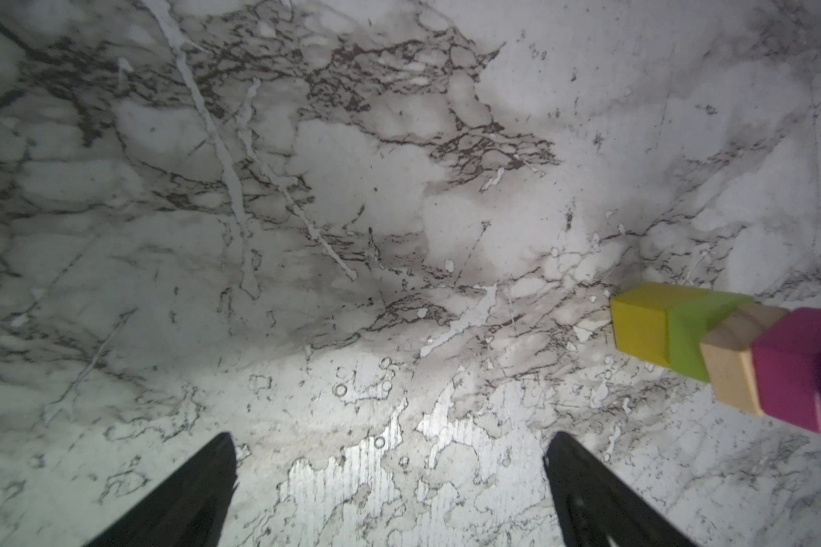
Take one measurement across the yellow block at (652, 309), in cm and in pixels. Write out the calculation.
True size ≈ 3.9 cm
Edges: (629, 353), (666, 284)
Apparent size = sqrt((666 - 629)^2 + (353 - 284)^2) = 78 px
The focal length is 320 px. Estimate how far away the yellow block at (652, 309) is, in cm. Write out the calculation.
Depth = focal length * true size / apparent size = 320 * 3.9 / 78 = 16.0 cm
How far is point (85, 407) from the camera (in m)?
0.11
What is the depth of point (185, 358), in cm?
12.0
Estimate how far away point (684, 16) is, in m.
0.17
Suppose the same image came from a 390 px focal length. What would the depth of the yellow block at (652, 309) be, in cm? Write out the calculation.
Depth = focal length * true size / apparent size = 390 * 3.9 / 78 = 19.5 cm
